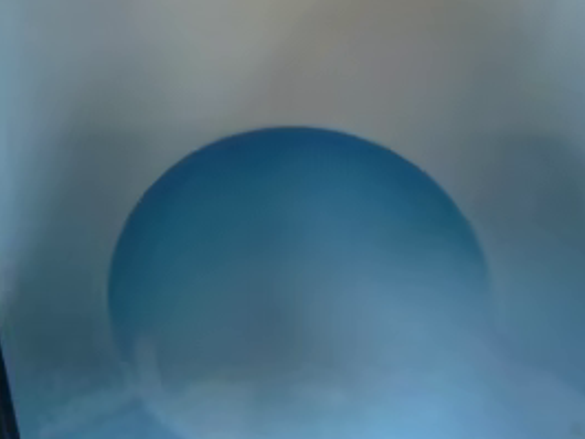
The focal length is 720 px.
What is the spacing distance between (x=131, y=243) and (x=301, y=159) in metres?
0.021

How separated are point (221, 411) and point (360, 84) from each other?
0.141ft

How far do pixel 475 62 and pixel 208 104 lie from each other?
0.028m

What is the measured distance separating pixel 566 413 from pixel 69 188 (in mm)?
64

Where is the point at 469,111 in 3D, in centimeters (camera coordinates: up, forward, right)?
(1.1, 7.3, 1.8)

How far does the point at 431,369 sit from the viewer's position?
0.277 feet

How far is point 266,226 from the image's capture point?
0.080 m

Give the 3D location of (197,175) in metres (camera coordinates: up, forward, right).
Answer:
(0.005, 0.079, -0.010)

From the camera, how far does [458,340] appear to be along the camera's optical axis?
0.083 meters

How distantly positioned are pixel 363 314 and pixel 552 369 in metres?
0.024

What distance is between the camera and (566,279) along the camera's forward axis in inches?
3.13

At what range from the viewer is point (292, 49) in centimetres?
7.3

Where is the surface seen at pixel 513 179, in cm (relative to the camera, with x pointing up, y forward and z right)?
(0.4, 7.6, 2.4)

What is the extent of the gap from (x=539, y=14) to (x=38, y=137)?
0.054m

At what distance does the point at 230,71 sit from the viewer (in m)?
0.074

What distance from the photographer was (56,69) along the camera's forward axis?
0.076m

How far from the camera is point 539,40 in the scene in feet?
0.229

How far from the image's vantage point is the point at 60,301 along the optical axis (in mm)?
86
